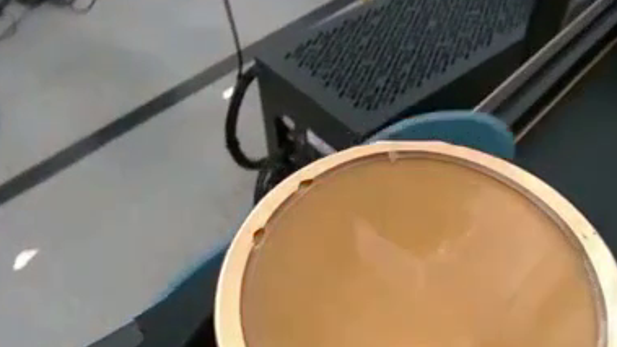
Pixel x=155, y=39 lies at roughly 6.2 ft from the camera.
The actual distance between pixel x=249, y=186 and pixel x=513, y=248 is close to 4.4 ft.
Measured in 3D, the distance from pixel x=464, y=201 to pixel x=155, y=39 is 6.4 ft.
From where the picture was taken, pixel x=8, y=166 is about 5.0 ft away.
Measured point to point, pixel x=8, y=166 and pixel x=0, y=64 are 1.7 ft apart.
